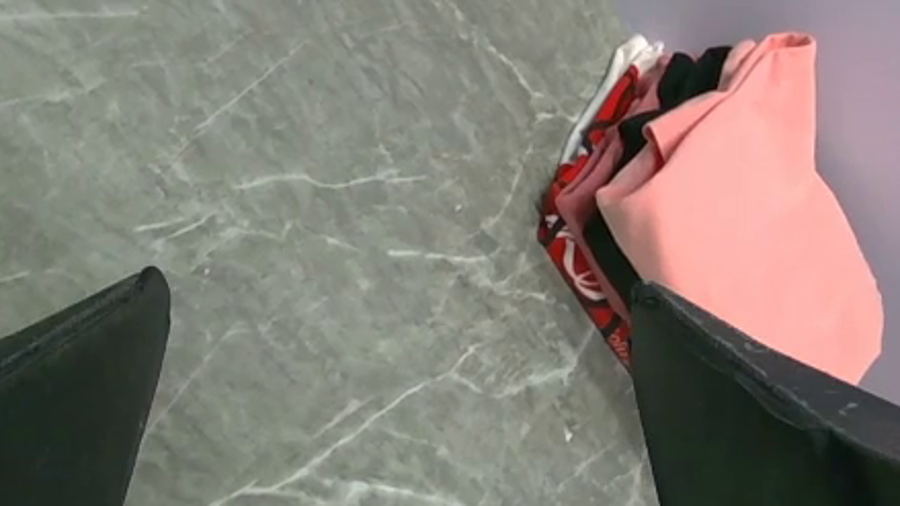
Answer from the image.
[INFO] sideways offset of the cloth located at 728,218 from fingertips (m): right: 0.199
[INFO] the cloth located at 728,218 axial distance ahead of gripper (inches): 9.7
